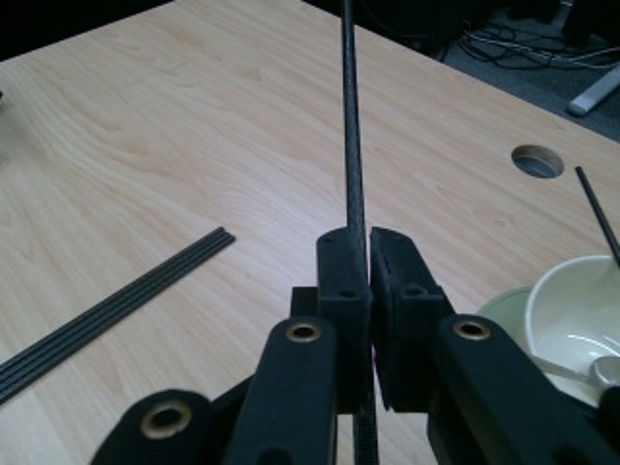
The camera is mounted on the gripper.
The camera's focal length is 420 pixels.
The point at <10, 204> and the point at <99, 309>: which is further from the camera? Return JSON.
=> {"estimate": "point at <10, 204>"}
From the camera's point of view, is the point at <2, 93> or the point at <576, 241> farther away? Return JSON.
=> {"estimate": "point at <2, 93>"}
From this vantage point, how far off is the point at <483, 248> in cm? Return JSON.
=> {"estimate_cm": 33.4}
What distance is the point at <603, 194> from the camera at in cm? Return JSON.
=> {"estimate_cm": 36.9}
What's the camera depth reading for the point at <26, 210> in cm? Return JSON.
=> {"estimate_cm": 36.6}
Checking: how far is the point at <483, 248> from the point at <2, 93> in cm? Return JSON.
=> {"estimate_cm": 50.7}
